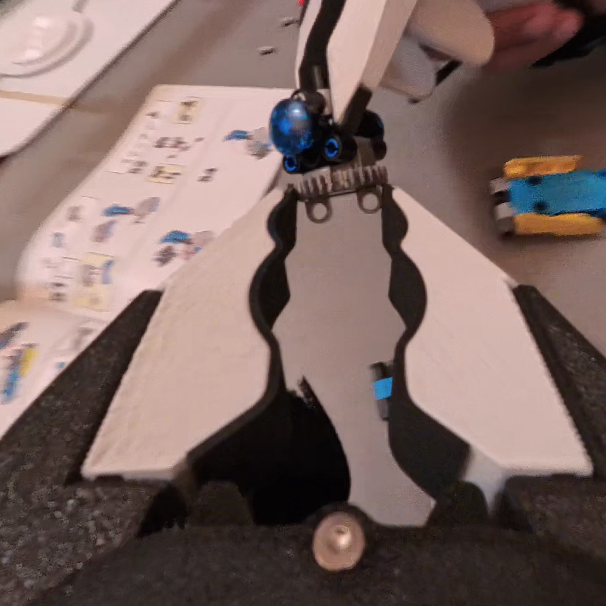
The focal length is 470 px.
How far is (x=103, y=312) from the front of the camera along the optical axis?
271 millimetres

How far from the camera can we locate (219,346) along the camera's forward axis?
8.4 centimetres

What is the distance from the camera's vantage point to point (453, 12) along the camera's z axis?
145mm

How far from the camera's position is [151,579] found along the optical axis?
2.16 inches

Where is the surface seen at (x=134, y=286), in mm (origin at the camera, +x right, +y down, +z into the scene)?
(-88, -12, 262)

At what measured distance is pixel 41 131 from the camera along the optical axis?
1.197 ft

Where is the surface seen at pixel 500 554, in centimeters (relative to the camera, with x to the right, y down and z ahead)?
(2.1, 2.6, 5.3)

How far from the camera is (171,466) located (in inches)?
2.69

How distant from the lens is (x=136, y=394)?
0.254ft

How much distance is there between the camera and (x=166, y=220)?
0.913 feet

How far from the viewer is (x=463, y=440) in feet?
0.222
